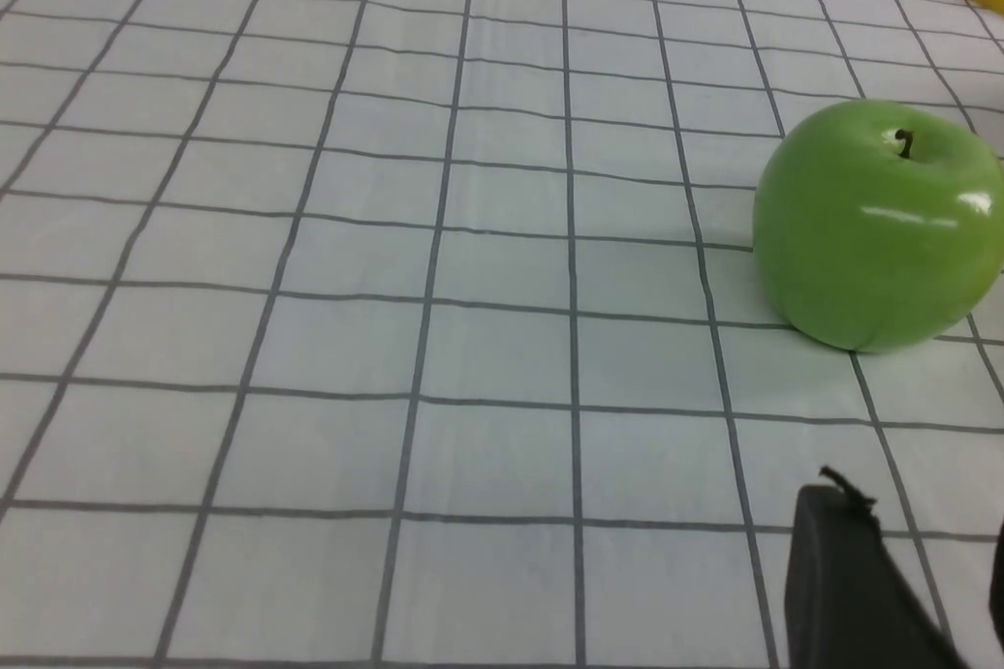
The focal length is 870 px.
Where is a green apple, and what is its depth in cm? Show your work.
Location: (884, 191)
Opposite edges: (757, 191), (1000, 267)
Size in the image = √((1000 - 757)² + (267 - 191)²) = 255 px
Real size ≈ 7.6 cm
Depth = focal length × real size / size in the image = 870 × 7.6 / 255 = 25.9 cm
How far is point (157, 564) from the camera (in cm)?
21.1
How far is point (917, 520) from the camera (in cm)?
25.2
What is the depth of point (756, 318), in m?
0.30
